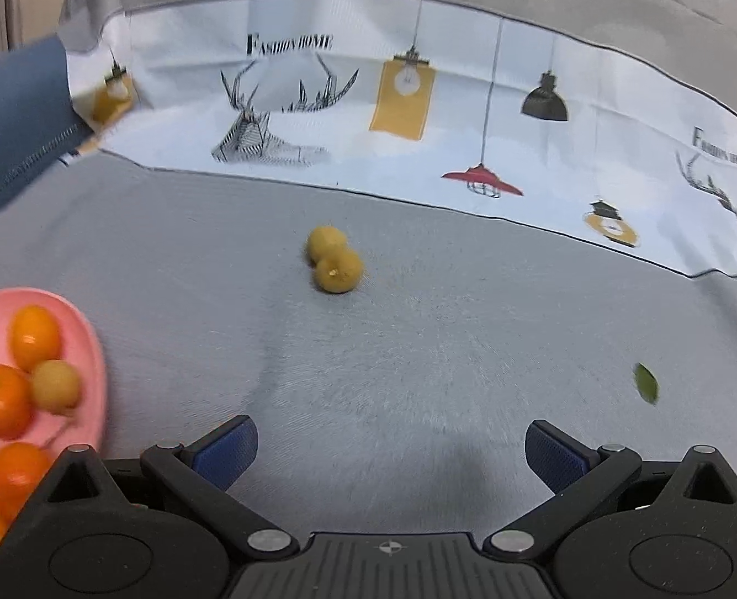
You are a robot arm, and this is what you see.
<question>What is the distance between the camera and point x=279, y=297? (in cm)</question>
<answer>25.0 cm</answer>
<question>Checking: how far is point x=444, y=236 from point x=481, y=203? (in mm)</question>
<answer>68 mm</answer>
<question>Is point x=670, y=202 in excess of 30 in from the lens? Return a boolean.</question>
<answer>false</answer>
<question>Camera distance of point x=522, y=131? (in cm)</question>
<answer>42.3 cm</answer>
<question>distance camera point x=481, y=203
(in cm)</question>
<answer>34.7 cm</answer>
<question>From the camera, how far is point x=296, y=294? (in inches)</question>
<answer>9.9 in</answer>
